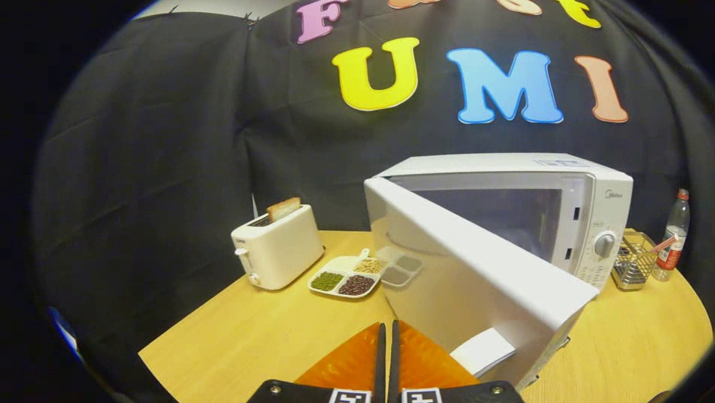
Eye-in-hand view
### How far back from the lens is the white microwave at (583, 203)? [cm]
23.8

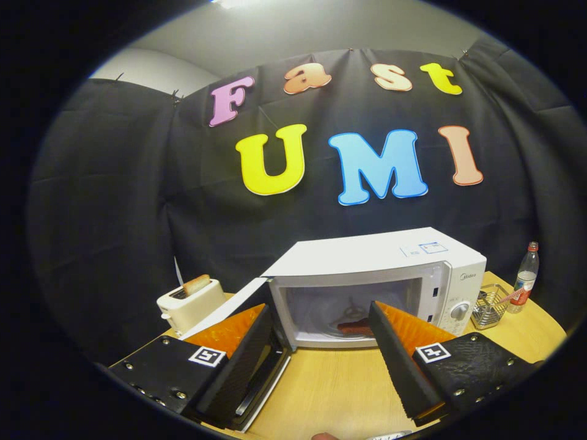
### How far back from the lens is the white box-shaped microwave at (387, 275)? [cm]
26.2

